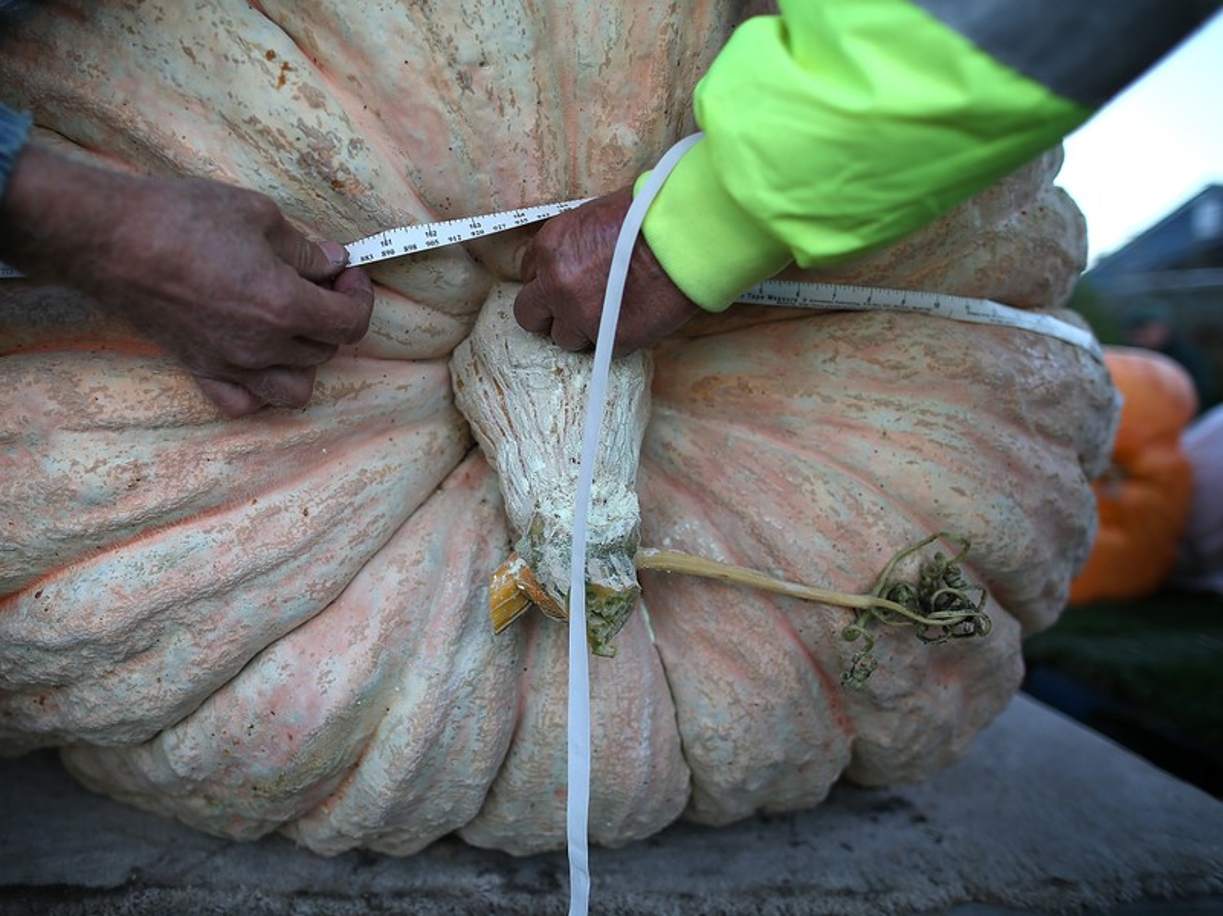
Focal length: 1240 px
Is the gap between the camera and the point at (1017, 64) smaller than 0.8 m? Yes.
Depth estimate for the neon green cuff at pixel (707, 235), please. I need it in metres. Reply in plain English. Estimated at 0.731 m.
distance camera the point at (385, 119)
I need it in metres. Reply in plain English. The depth is 0.807 m.
